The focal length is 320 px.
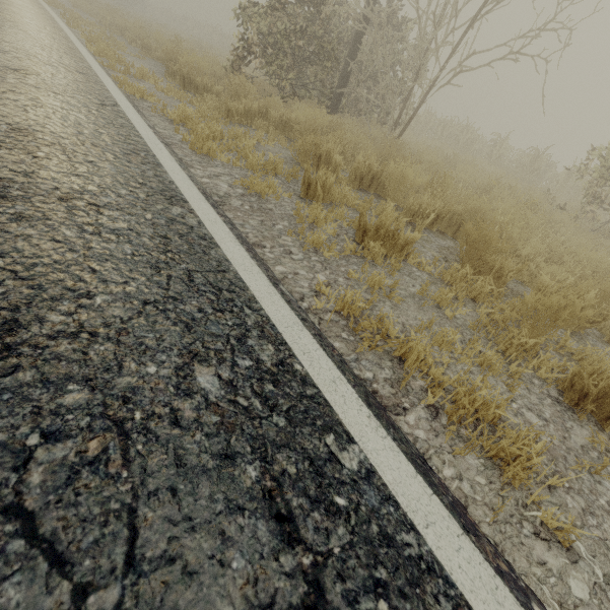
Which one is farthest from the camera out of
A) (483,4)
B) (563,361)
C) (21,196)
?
(483,4)

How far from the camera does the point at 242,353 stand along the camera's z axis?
1.33 meters

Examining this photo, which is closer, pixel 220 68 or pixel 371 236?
pixel 371 236

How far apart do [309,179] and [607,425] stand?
10.9 ft

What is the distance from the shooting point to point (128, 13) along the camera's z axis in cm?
1982

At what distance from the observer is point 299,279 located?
7.33 ft

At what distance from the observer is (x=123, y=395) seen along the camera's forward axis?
1.01m

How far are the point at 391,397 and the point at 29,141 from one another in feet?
9.24

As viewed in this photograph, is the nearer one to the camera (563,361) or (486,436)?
(486,436)

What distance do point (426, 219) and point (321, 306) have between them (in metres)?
2.59

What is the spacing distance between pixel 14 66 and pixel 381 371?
495cm

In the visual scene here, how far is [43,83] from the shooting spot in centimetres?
343

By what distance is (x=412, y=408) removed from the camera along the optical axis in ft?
5.15

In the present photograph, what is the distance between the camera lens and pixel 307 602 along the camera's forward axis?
0.76m

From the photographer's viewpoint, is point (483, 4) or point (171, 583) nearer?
point (171, 583)

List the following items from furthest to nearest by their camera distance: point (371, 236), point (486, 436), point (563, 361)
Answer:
point (371, 236) > point (563, 361) > point (486, 436)

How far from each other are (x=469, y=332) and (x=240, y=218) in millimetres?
2014

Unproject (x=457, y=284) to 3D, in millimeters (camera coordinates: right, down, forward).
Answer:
(1430, -191, 3019)

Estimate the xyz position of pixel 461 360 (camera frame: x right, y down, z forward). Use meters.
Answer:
(1.00, 0.36, 2.05)

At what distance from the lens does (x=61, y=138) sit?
2.45 m

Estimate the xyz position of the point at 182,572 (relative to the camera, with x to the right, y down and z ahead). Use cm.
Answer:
(-27, 60, 73)

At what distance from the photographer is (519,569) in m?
1.11

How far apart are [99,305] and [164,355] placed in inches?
13.8
